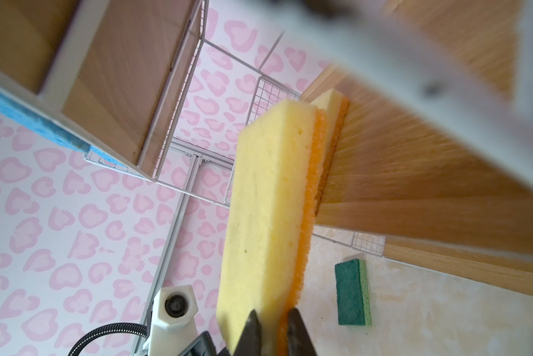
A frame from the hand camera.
**Question:** If the photo were flipped horizontally, which side would the green sponge @ column 352, row 287 be on, right or left?
**Answer:** Left

**Question:** A rope from the camera is just long enough to reach the central yellow sponge @ column 280, row 150. Would it reach the green sponge @ column 352, row 287 too?
**Answer:** No

**Question:** If the true camera distance of the central yellow sponge @ column 280, row 150 were mistakenly recorded as the distance of the green sponge @ column 352, row 287, would the recorded value for the green sponge @ column 352, row 287 be too high or too low?
**Answer:** Too low

**Question:** A person stands in front of the camera, facing it. Which of their hands, right or left, is nearer to the green sponge @ column 352, row 287?
**Answer:** Left

